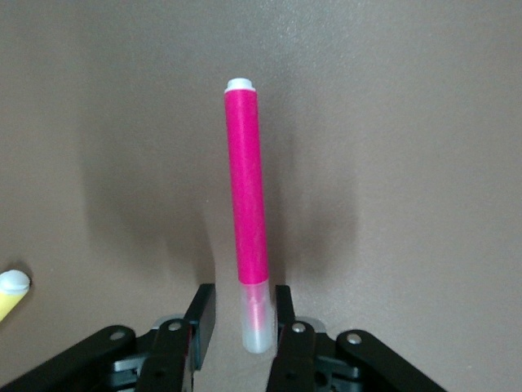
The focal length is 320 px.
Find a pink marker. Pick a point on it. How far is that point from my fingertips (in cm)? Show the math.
Where the fingertips would meet: at (243, 319), depth ≈ 16.4 cm
Pink marker: at (240, 93), depth ≈ 13.7 cm
Ahead = object depth - fingertip depth = 13.7 - 16.4 = -2.7 cm
Right of the fingertips ≈ 0.0 cm
Down from the fingertips ≈ -10.8 cm
Straight-line distance = sqrt(ahead^2 + right^2 + down^2) = sqrt((-2.7)^2 + 0.0^2 + (-10.8)^2) = 11.1 cm
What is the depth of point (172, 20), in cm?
15.3
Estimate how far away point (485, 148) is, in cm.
15.3
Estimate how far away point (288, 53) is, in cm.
15.2
